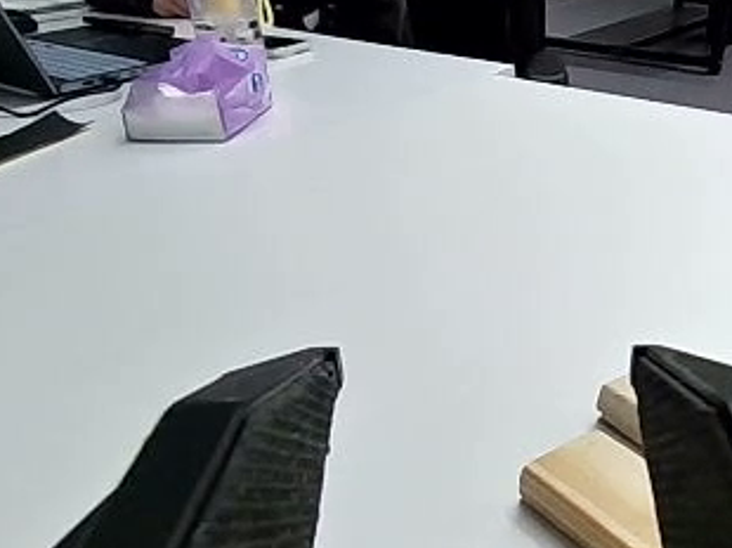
Query: Compare the depth of the spot at pixel [12, 86] and the spot at pixel [216, 149]; which is closer to the camera?
A. the spot at pixel [12, 86]
B. the spot at pixel [216, 149]
Result: B
Query: From this vantage point, how far off is the spot at pixel [20, 88]?
A. 0.418 m
B. 0.852 m
Result: B
Query: The spot at pixel [286, 74] is further than the spot at pixel [643, 355] by how much?
A. 0.760 m
B. 1.260 m
Result: A
Query: depth of the spot at pixel [546, 270]
A. 0.286 m
B. 0.410 m
Result: B
Query: What distance separates the spot at pixel [650, 310] from the camera?
A. 0.143 m
B. 0.361 m
C. 0.227 m
Result: B
